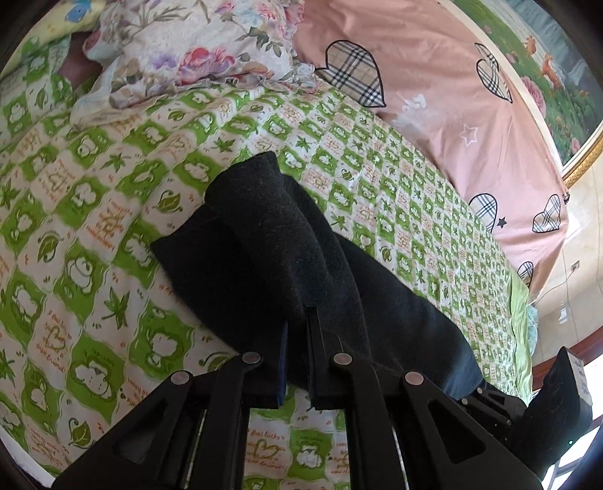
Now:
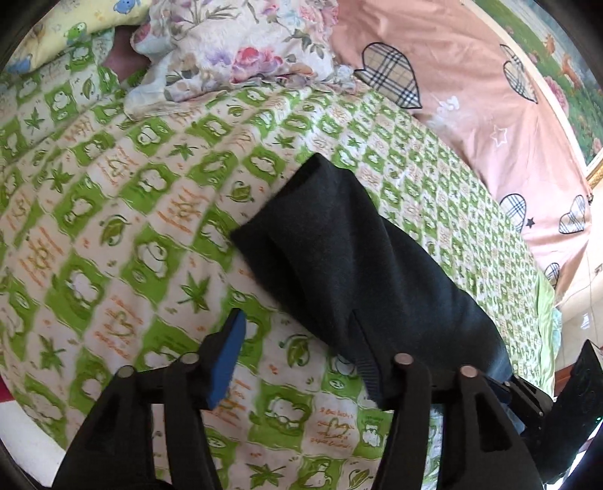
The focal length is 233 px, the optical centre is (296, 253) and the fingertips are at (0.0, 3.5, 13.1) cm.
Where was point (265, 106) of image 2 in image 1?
[208, 108]
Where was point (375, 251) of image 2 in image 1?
[311, 255]
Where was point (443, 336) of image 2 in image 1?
[400, 344]
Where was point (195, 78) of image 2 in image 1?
[138, 84]
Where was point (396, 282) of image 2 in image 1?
[335, 290]
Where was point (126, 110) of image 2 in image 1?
[71, 120]
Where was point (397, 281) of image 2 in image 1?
[336, 289]
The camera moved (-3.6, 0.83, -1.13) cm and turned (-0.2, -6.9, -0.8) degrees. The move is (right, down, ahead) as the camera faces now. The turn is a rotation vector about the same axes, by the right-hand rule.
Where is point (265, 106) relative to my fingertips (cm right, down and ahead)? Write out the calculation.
Same point in image 1: (208, 108)
Lens distortion: too large to triangulate
Depth ≈ 24.3 cm
Right of the camera ≈ -3.8 cm
Down from the camera ≈ -18.1 cm
From the fingertips = (right, down, depth) - fingertips = (-3.8, -18.1, 24.3) - (0.0, 3.5, 13.1) = (-3.8, -21.6, 11.2) cm
Between the fingers? no
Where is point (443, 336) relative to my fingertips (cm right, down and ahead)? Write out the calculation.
Same point in image 1: (400, 344)
Lens distortion: too large to triangulate
Depth ≈ 19.0 cm
Right of the camera ≈ 14.8 cm
Down from the camera ≈ 8.4 cm
From the fingertips = (right, down, depth) - fingertips = (14.8, 8.4, 19.0) - (0.0, 3.5, 13.1) = (14.8, 4.9, 5.9) cm
Between the fingers? no
